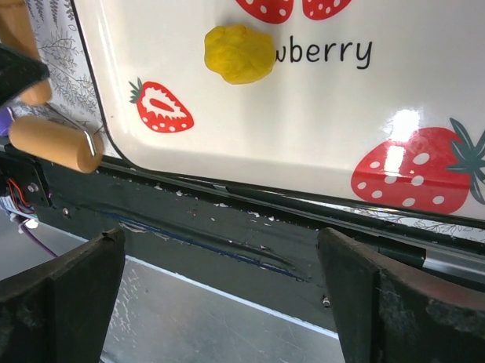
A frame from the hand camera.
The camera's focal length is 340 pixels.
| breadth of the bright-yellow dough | 5 cm. |
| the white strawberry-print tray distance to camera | 22 cm. |
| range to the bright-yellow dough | 22 cm. |
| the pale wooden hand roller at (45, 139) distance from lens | 34 cm. |
